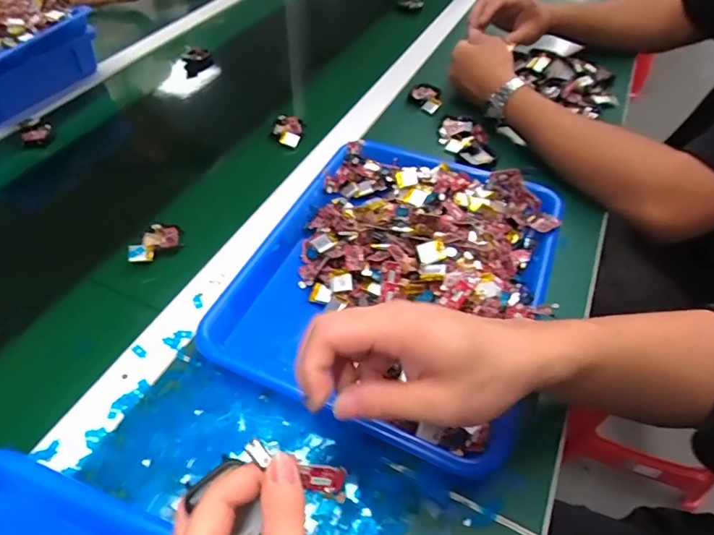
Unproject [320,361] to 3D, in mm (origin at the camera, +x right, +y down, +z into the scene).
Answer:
(-20, 50, 252)

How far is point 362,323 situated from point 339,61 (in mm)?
1087

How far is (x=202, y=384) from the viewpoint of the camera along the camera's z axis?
376 millimetres

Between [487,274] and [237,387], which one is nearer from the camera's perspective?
[237,387]

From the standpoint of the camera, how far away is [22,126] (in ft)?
1.985

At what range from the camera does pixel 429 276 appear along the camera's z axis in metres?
0.392

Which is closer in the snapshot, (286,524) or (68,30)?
(286,524)

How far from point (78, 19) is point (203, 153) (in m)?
0.749

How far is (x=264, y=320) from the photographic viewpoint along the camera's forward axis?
0.412 m

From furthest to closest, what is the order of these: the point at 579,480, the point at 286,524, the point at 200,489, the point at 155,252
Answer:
the point at 579,480, the point at 155,252, the point at 200,489, the point at 286,524

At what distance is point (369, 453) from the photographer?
34.9 cm

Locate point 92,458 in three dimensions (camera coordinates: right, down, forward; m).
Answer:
(-0.191, 0.138, 0.329)

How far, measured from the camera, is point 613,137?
1.675ft

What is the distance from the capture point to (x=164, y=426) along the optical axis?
349 millimetres

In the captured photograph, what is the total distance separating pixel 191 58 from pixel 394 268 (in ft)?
1.896

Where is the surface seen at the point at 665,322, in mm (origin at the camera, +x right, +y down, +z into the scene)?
(216, 39, 360)

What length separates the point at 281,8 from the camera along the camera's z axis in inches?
46.27

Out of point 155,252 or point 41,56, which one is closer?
point 155,252

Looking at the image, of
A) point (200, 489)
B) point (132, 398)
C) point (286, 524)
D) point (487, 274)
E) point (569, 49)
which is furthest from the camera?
point (569, 49)

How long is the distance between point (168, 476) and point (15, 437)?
0.755ft

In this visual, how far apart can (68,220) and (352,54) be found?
0.890 metres

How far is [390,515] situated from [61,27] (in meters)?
0.726

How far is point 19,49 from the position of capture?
579 mm
